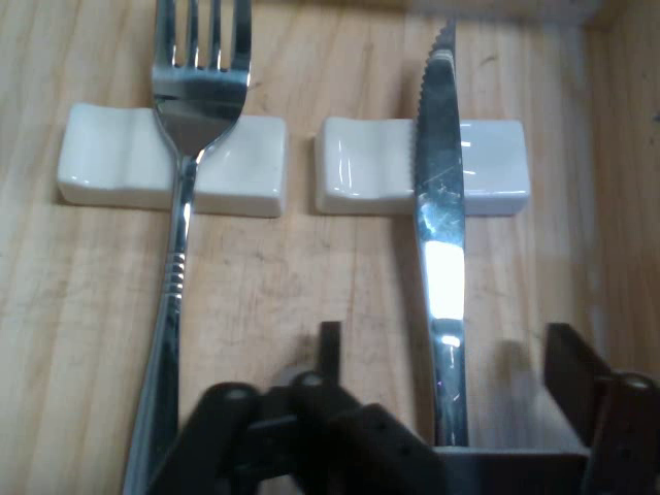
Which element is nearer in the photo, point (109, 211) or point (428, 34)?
point (109, 211)

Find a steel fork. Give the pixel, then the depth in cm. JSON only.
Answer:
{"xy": [191, 124], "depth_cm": 21.2}

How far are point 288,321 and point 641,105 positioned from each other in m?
0.151

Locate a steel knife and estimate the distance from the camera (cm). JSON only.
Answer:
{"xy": [437, 206], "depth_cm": 21.5}

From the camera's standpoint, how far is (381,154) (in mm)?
220

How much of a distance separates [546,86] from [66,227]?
0.192 meters

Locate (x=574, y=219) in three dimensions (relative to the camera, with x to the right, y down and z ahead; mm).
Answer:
(92, -10, 237)

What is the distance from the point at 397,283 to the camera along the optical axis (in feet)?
0.731

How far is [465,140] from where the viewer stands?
0.730ft

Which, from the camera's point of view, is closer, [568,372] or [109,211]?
[568,372]

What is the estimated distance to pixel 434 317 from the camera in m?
0.207

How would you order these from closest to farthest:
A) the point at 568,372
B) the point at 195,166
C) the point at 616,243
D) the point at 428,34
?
1. the point at 568,372
2. the point at 195,166
3. the point at 616,243
4. the point at 428,34

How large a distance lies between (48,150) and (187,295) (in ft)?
0.245

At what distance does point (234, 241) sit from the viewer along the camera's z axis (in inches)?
8.76

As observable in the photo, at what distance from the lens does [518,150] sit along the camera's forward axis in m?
0.224

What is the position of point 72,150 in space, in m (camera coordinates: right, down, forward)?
(-0.086, -0.032, 0.209)

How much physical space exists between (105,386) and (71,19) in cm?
14.3

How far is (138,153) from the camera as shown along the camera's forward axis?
0.695ft

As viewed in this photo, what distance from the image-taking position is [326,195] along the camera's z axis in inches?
8.57
